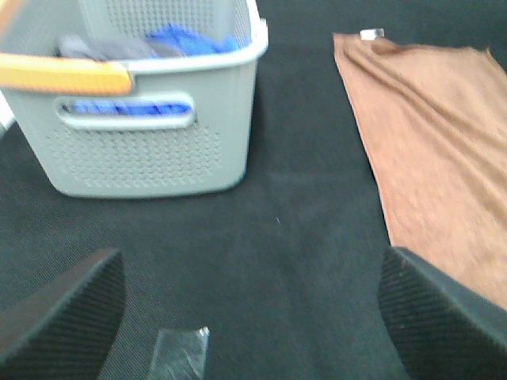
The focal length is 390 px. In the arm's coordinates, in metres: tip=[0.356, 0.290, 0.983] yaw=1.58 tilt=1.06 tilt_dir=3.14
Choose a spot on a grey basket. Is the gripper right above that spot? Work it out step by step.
Grey basket: pixel (150, 151)
Going straight down, the gripper lands: below the picture
Gap right in the picture: about -0.097 m
Gap up in the picture: about 0.226 m
Picture right, in the arm's axes = (cos(yaw), sin(yaw)) = (cos(1.58), sin(1.58)) = (-0.009, 1.000)
Picture up, in the arm's axes = (-sin(yaw), cos(yaw)) = (-1.000, -0.009)
Move = gap right * picture right + gap up * picture up = -0.097 * (-0.009, 1.000) + 0.226 * (-1.000, -0.009) = (-0.225, -0.099) m
New position = tip + move = (0.356, 0.290) + (-0.225, -0.099) = (0.131, 0.191) m
Length of the move = sqrt((-0.225)^2 + (-0.099)^2) = 0.246 m
Lined up (within 0.02 m)? 0.246 >= 0.02, so no
